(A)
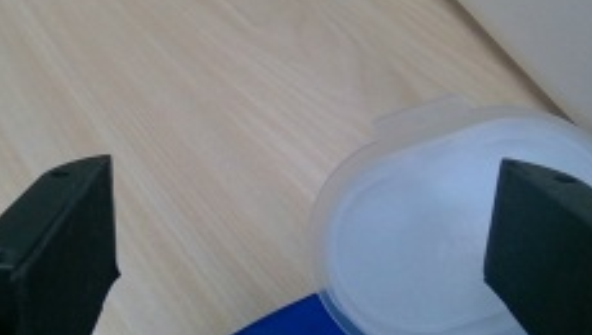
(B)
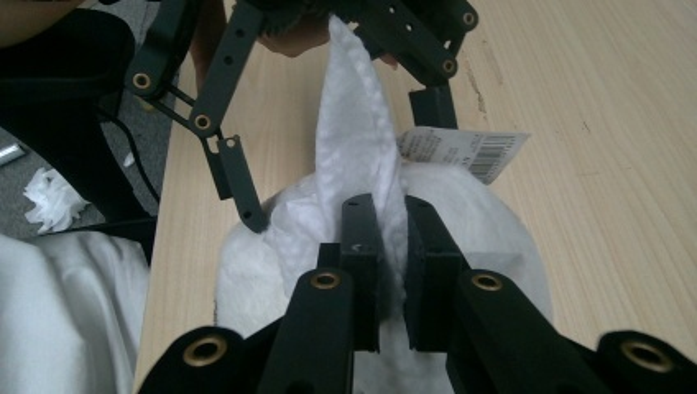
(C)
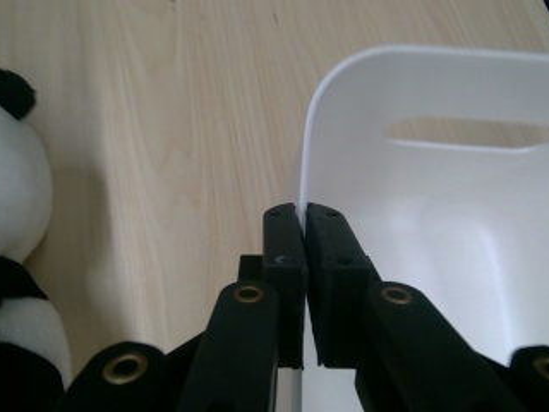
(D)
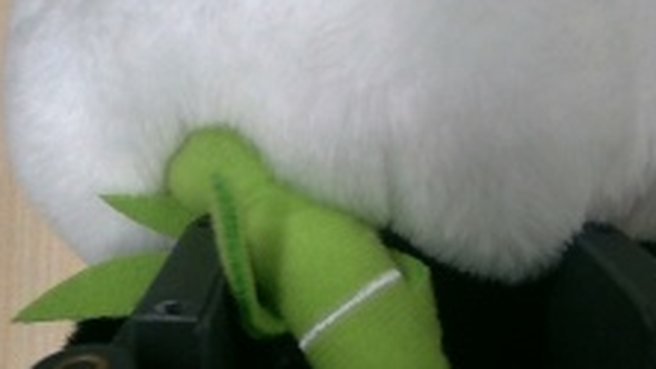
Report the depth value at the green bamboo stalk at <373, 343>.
Seen from the camera, the green bamboo stalk at <373, 343> lies at a depth of 0.071m.
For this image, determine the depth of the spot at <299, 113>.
Seen from the camera, the spot at <299, 113> lies at a depth of 0.082m.
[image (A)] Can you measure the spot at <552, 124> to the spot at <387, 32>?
The segment joining the spot at <552, 124> and the spot at <387, 32> has a length of 0.114m.
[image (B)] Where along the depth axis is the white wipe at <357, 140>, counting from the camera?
The range from the camera to the white wipe at <357, 140> is 0.106m.
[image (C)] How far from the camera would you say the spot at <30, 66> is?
The range from the camera to the spot at <30, 66> is 0.266m.
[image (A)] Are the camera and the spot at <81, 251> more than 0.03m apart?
yes
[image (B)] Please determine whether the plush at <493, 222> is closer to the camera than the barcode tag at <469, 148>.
yes
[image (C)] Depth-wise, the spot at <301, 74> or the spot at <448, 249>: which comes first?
In the depth comparison of the spot at <301, 74> and the spot at <448, 249>, the closer one is the spot at <448, 249>.
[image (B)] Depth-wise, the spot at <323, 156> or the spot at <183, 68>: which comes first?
When the spot at <323, 156> and the spot at <183, 68> are compared by distance to the camera, the closer is the spot at <323, 156>.
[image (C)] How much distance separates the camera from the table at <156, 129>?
From the lens, the table at <156, 129> is about 0.266m away.
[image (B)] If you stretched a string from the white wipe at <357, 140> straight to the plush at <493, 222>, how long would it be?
In the real scene, the white wipe at <357, 140> and the plush at <493, 222> are separated by 0.049m, point to point.
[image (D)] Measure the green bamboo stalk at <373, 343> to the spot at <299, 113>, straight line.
The segment joining the green bamboo stalk at <373, 343> and the spot at <299, 113> has a length of 0.030m.
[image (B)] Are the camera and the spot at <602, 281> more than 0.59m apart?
no
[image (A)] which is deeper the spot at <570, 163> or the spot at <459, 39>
Of the spot at <570, 163> and the spot at <459, 39>, the one sitting further away is the spot at <459, 39>.
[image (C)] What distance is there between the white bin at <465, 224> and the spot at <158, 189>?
The vector from the white bin at <465, 224> to the spot at <158, 189> has a length of 0.211m.
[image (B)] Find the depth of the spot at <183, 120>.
Measured from the camera, the spot at <183, 120> is 0.127m away.
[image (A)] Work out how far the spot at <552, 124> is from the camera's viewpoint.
Relative to the camera, the spot at <552, 124> sits at a depth of 0.166m.
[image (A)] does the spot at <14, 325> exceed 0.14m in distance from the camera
no
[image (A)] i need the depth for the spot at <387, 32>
The camera's distance to the spot at <387, 32> comes out to 0.263m.
